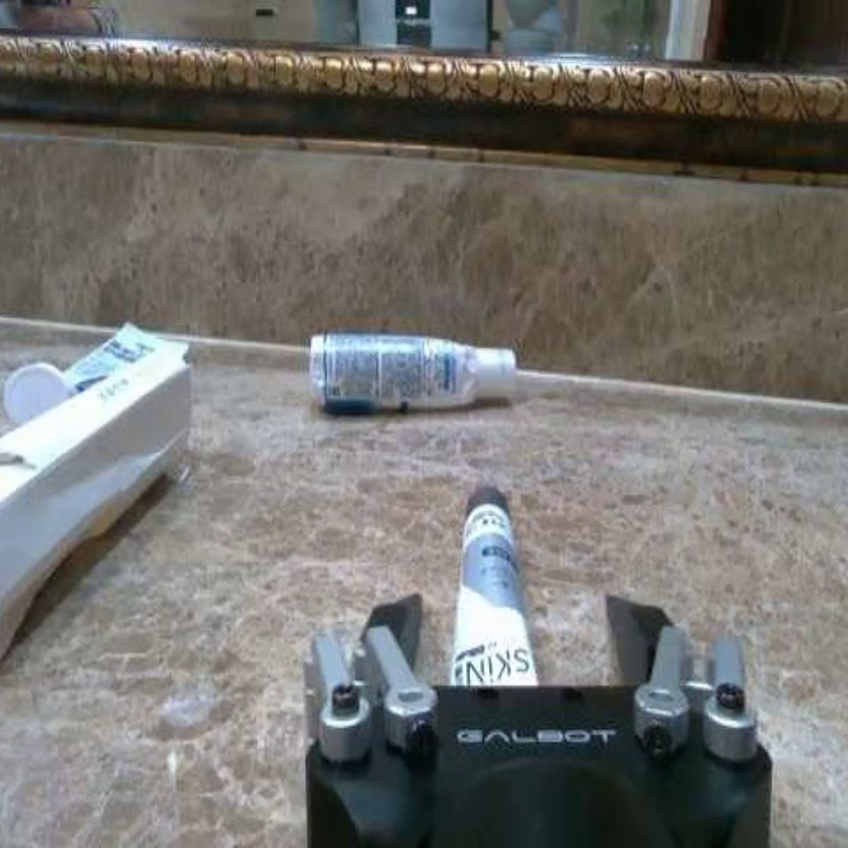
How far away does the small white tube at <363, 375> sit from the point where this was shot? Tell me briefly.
It's about 38.6 centimeters away.
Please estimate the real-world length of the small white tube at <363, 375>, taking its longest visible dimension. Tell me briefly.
Approximately 14.1 centimeters.
